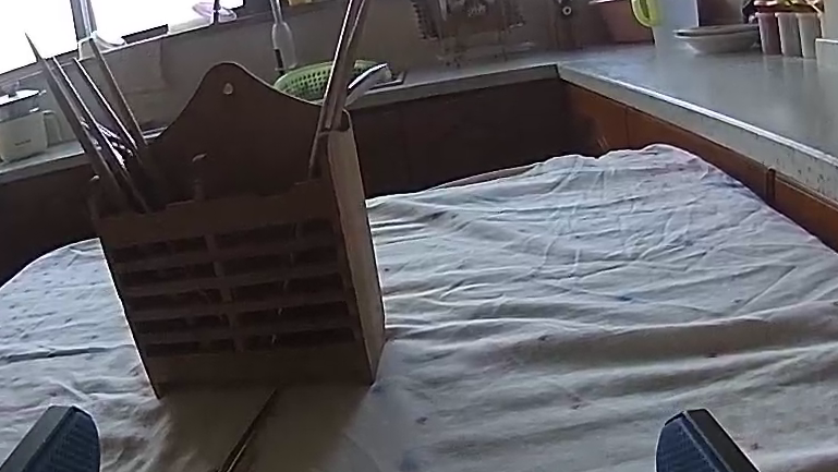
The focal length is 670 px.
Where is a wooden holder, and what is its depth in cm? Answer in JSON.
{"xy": [247, 282], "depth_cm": 33.3}
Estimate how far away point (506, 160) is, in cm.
143.3
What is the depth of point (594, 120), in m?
1.13
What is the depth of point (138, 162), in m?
0.38
